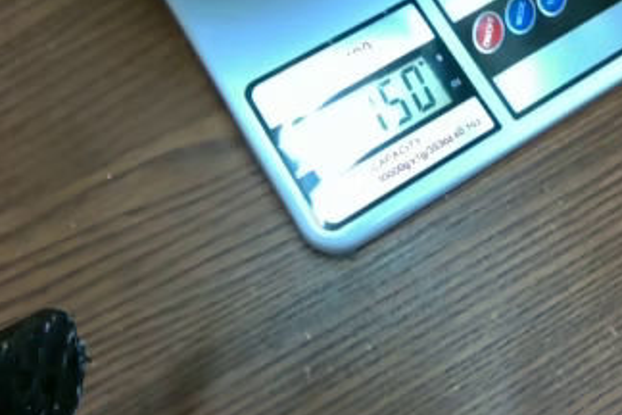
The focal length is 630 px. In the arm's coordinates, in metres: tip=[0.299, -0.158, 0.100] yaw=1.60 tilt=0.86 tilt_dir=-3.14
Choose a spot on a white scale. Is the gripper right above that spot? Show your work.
White scale: at (411, 31)
Going straight down, the gripper lands at: (372, 370)
Offset right in the image ≈ 0.011 m
Offset up in the image ≈ 0.109 m
Image right, in the arm's axes = (cos(yaw), sin(yaw)) = (cos(1.60), sin(1.60)) = (-0.029, 1.000)
Image up, in the arm's axes = (-sin(yaw), cos(yaw)) = (-1.000, -0.029)
Move = offset right × image right + offset up × image up = 0.011 × (-0.029, 1.000) + 0.109 × (-1.000, -0.029) = (-0.109, 0.008) m
New position = tip + move = (0.299, -0.158) + (-0.109, 0.008) = (0.190, -0.150) m
Length of the move = √((-0.109)² + 0.008²) = 0.109 m
Lined up (within 0.02 m)? 0.109 ≥ 0.02, so no
